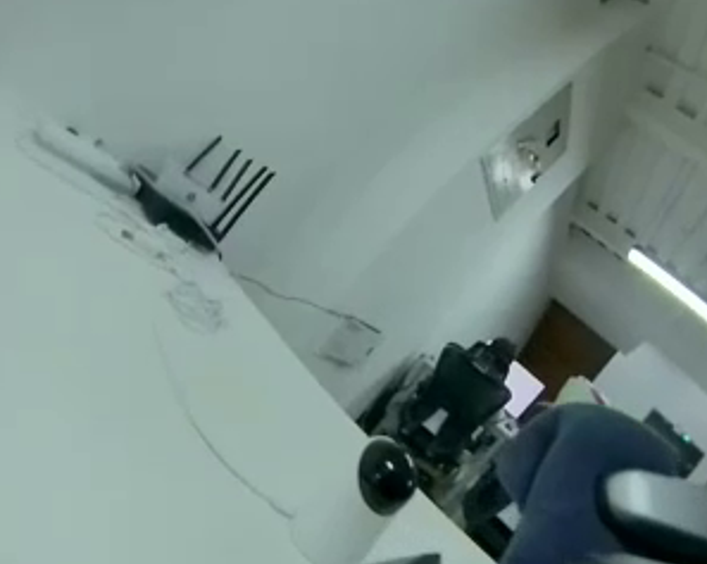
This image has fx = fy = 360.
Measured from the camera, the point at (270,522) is 26 centimeters away.
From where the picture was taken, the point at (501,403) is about 181 centimeters away.
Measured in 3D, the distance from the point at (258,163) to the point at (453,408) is 160 centimeters.
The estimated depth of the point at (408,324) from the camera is 184 centimeters.
